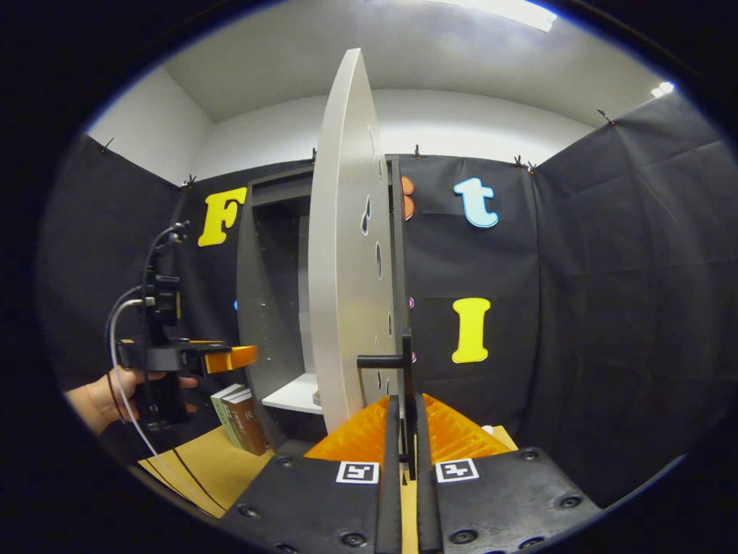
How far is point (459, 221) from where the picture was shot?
0.910m

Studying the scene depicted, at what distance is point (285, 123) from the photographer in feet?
3.501

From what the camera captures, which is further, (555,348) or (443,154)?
(443,154)

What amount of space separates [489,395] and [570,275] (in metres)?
0.658

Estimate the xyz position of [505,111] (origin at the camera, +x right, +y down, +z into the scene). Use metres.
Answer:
(0.825, -1.240, 1.065)

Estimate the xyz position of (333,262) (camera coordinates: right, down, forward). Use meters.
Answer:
(-0.016, -0.007, 0.110)

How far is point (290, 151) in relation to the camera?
1059 mm

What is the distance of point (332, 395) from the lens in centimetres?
10.4

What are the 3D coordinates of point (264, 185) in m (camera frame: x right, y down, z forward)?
(-0.252, -0.242, 0.507)

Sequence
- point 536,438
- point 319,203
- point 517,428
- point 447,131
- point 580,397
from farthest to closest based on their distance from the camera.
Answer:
point 447,131 → point 517,428 → point 536,438 → point 580,397 → point 319,203

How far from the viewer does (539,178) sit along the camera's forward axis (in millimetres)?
847

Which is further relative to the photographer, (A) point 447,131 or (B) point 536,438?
(A) point 447,131

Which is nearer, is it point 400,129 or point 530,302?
point 530,302

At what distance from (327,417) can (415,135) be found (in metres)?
1.292

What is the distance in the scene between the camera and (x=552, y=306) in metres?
0.786

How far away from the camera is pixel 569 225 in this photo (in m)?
0.694

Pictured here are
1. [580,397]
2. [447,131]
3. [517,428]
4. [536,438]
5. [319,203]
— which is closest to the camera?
[319,203]

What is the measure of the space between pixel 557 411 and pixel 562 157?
119.7 centimetres

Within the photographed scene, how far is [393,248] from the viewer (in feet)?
1.447

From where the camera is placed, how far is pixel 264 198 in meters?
0.504

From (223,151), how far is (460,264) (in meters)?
1.374

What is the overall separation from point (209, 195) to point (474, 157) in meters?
1.285

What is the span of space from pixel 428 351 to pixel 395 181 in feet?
2.340
